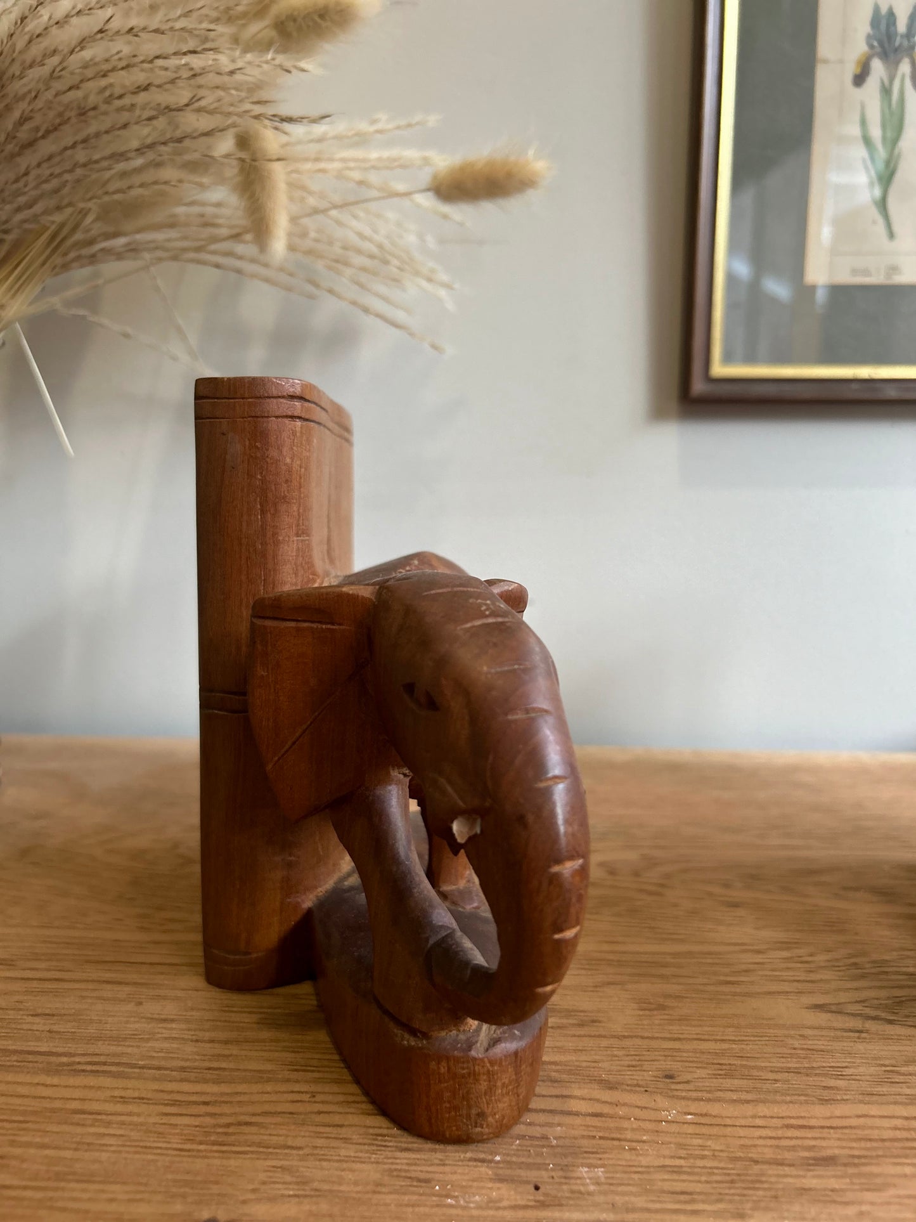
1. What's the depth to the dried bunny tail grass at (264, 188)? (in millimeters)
289
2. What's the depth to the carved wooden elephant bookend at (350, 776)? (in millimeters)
228
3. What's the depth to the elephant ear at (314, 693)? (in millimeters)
220
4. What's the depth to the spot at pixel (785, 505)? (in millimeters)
422
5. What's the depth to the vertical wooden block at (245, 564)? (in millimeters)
242
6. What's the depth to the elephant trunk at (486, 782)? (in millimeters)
175
